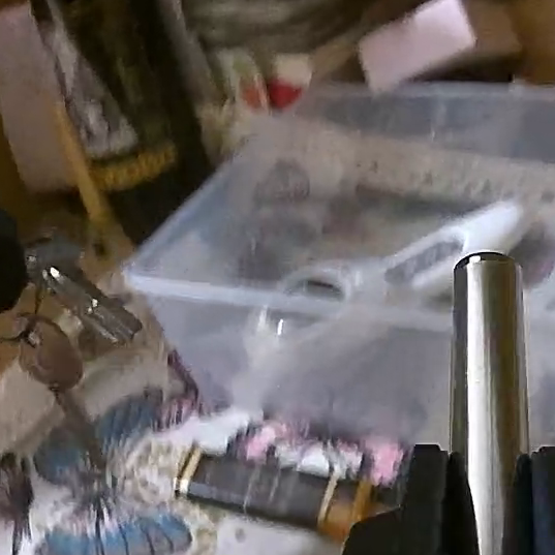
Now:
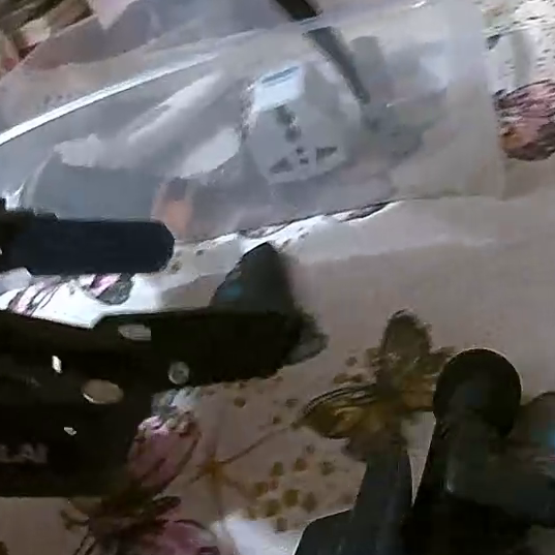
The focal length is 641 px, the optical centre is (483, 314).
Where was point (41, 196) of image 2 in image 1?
[322, 367]
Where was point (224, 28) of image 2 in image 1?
[518, 150]
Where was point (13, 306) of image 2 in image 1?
[242, 441]
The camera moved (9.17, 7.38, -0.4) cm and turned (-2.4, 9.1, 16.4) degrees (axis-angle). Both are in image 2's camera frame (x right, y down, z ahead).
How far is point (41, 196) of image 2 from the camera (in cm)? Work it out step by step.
Match in image 1: (322, 367)
Lens distortion: too large to triangulate
Depth by eye ≈ 20.2 cm
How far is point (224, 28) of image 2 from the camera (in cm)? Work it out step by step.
Match in image 1: (518, 150)
Lens distortion: too large to triangulate
Depth by eye ≈ 31.8 cm
